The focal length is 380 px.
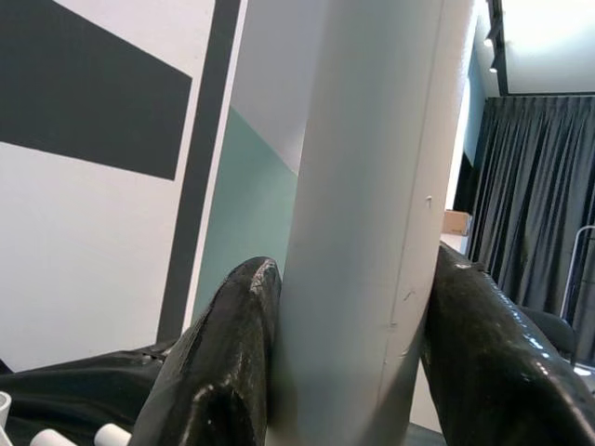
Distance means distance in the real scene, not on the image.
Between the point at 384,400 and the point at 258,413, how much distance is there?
1.00 inches

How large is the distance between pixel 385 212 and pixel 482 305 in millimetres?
23

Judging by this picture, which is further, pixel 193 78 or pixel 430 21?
pixel 193 78

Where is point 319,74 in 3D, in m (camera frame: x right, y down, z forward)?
(0.003, -0.031, 0.077)

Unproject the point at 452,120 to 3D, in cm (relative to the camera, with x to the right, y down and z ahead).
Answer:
(2.9, -2.1, 7.4)

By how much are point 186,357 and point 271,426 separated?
2.9 centimetres

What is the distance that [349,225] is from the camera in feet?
0.233

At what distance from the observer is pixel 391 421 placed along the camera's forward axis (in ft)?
0.249

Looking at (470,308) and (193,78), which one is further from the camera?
(193,78)

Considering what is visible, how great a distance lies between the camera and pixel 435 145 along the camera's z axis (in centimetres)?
7.2

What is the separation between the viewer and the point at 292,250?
0.079 m

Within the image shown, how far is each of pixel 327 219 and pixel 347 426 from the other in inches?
1.61

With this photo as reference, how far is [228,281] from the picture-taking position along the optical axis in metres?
0.079

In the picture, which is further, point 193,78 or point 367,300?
point 193,78

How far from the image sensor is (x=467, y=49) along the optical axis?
0.073m

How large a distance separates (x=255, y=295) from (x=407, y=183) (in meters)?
0.036

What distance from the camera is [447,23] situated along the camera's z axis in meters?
0.069

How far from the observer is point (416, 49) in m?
0.069

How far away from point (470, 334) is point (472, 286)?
1.1cm

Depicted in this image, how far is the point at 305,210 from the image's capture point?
0.251 feet

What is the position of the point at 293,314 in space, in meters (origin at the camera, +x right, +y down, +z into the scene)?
(-0.002, 0.018, 0.076)
